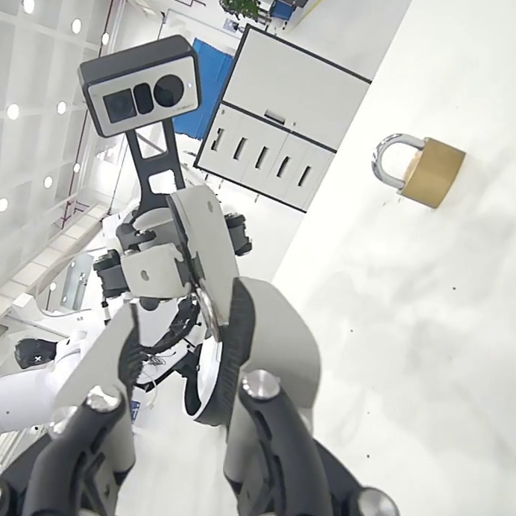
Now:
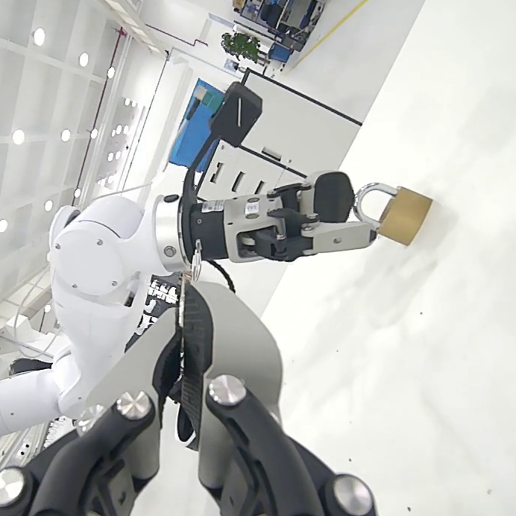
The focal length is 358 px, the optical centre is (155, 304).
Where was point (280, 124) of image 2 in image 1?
[284, 84]
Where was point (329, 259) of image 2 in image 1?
[345, 227]
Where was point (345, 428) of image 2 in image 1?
[362, 419]
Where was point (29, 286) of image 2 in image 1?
[33, 265]
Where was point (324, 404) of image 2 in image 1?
[337, 391]
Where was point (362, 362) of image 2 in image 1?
[381, 344]
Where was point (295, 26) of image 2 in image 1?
out of view
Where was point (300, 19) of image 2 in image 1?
out of view
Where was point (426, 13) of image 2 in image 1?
out of view
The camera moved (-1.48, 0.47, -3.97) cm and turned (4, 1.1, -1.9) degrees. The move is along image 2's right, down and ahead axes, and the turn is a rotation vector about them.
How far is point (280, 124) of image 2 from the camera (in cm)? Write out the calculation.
In image 1: (284, 84)
Lens distortion: too large to triangulate
Depth ≈ 199.0 cm
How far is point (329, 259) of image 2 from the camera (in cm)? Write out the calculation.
In image 1: (345, 227)
Lens distortion: small
Corrected for the turn = (345, 227) rotated by (-4, -1.1, 1.9) degrees = (336, 259)
Shift in x = 336 - 329 = 7 px, too small to triangulate
Depth ≈ 46.4 cm
